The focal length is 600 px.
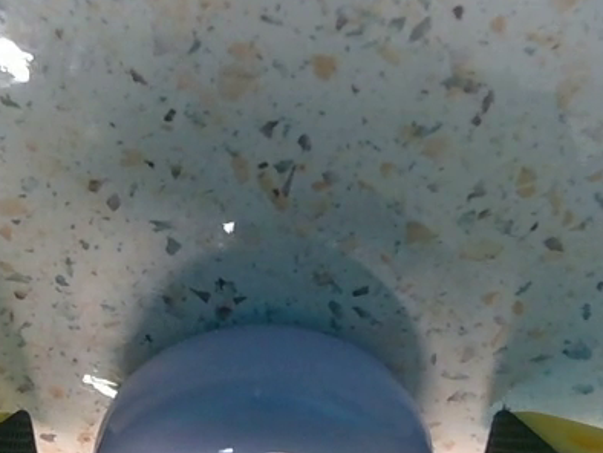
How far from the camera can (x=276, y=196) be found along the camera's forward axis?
0.077 m

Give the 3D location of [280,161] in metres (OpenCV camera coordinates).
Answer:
(-0.003, -0.008, 0.075)

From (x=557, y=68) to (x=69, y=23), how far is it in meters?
0.056

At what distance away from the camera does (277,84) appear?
70mm

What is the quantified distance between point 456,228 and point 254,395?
3.4 cm

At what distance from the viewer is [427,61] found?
2.74 inches

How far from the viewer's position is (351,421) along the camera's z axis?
0.076 m

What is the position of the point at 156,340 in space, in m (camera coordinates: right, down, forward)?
(-0.022, 0.017, 0.089)

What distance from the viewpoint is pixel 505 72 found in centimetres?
7.1

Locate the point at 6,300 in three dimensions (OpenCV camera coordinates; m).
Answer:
(-0.043, 0.011, 0.083)

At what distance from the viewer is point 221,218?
3.09 inches

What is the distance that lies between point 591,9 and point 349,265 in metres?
0.042

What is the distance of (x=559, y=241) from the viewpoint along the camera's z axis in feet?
0.272

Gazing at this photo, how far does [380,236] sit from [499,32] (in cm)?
2.9

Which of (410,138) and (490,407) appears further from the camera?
(490,407)

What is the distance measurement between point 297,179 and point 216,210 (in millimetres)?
11

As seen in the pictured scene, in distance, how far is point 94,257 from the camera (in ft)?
0.264

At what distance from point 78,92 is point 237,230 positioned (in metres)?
0.027

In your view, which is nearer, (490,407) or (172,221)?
(172,221)

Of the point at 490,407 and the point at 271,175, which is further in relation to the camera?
the point at 490,407

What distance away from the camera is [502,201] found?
7.9 centimetres
